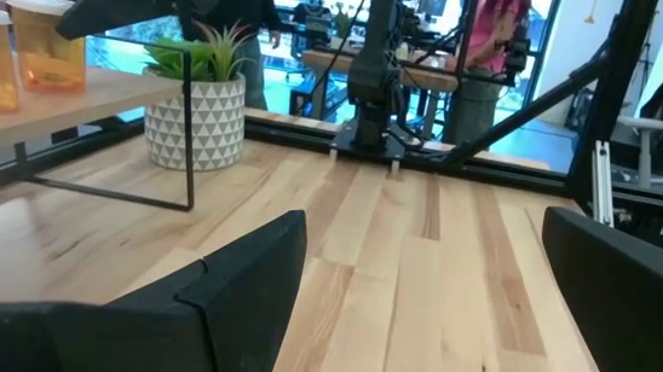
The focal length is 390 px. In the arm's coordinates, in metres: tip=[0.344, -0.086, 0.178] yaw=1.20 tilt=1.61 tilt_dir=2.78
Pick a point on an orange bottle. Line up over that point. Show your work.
Orange bottle: pixel (6, 74)
Where the gripper would land: below the picture
Error right in the picture ~ -0.252 m
Error up in the picture ~ 0.150 m
Picture right, in the arm's axes = (cos(yaw), sin(yaw)) = (cos(1.20), sin(1.20)) = (0.362, 0.932)
Picture up, in the arm's axes = (-sin(yaw), cos(yaw)) = (-0.932, 0.362)
Move = error right * picture right + error up * picture up = -0.252 * (0.362, 0.932) + 0.150 * (-0.932, 0.362) = (-0.231, -0.181) m
New position = tip + move = (0.344, -0.086) + (-0.231, -0.181) = (0.113, -0.267) m
Distance to move = sqrt((-0.231)**2 + (-0.181)**2) = 0.293 m
Lined up before moving (within 0.02 m)? 0.293 >= 0.02, so no
